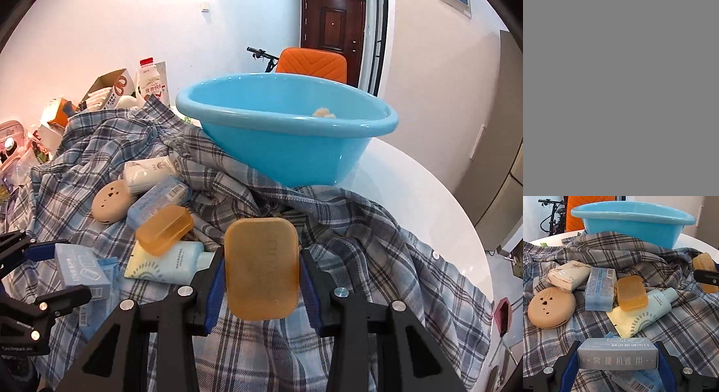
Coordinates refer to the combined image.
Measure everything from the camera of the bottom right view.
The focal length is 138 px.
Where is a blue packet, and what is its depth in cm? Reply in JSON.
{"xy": [600, 288], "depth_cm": 20.6}
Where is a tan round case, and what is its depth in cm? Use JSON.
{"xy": [550, 307], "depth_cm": 19.3}
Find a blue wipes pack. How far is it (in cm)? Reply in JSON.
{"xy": [636, 382], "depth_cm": 12.5}
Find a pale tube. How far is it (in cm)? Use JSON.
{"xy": [642, 313], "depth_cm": 19.1}
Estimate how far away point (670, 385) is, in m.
0.071
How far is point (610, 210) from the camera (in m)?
0.369
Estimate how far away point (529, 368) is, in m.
0.144
